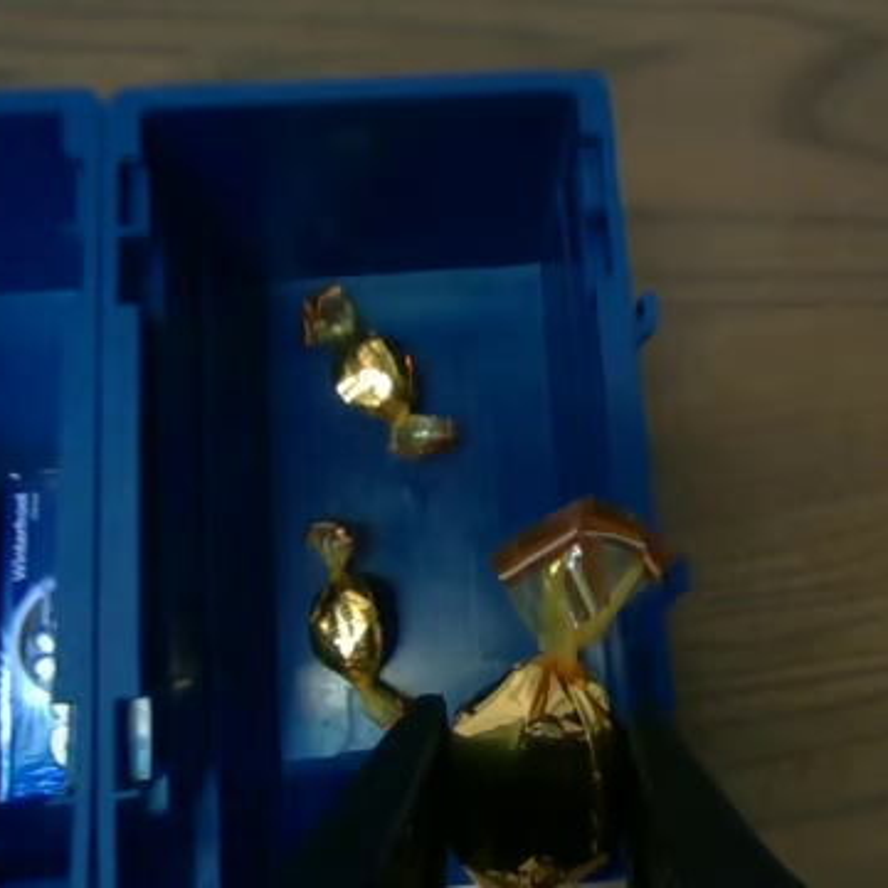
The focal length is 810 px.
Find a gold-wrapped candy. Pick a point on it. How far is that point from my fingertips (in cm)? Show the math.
Where the fingertips would meet: pixel (555, 700), depth: about 9.9 cm
Gold-wrapped candy: pixel (373, 368), depth: about 21.6 cm
Ahead = object depth - fingertip depth = 21.6 - 9.9 = 11.7 cm
Right of the fingertips: about -4.8 cm
Down from the fingertips: about -5.3 cm
Straight-line distance = sqrt(ahead^2 + right^2 + down^2) = sqrt(11.7^2 + (-4.8)^2 + (-5.3)^2) = 13.7 cm
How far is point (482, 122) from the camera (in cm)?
17.0
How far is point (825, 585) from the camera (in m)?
0.23
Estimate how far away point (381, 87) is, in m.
0.16
